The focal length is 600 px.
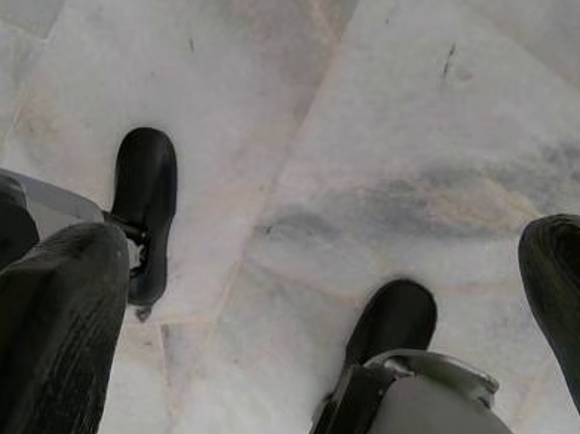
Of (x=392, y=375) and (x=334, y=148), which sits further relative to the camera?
(x=334, y=148)

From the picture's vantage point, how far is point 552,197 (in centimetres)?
60.2

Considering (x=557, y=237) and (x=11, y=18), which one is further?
(x=11, y=18)

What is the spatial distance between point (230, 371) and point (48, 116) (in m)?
0.360

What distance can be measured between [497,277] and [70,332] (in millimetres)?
588

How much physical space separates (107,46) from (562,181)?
50.3 cm

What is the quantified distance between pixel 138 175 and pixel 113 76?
0.128 metres

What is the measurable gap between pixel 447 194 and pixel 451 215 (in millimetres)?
21

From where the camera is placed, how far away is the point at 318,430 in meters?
0.305

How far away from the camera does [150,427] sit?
26.32 inches

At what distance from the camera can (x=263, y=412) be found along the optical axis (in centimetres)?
64.8

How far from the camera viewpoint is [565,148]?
60.0 centimetres

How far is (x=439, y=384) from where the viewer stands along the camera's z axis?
282 millimetres

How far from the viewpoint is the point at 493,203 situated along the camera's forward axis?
610mm

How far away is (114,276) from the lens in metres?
0.090

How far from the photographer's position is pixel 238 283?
650 millimetres

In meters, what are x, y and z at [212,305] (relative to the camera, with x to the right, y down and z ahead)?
(-0.085, 0.097, 0.654)

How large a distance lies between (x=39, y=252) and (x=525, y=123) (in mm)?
594

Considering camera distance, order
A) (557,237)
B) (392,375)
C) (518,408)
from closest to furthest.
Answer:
(557,237) < (392,375) < (518,408)

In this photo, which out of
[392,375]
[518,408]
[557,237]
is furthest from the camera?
[518,408]

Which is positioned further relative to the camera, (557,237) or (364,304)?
(364,304)

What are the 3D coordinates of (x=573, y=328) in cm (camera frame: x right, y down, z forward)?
(3.9, 1.6, 8.7)

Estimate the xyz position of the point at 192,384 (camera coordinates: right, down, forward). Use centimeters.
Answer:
(-10.8, 18.4, 65.9)
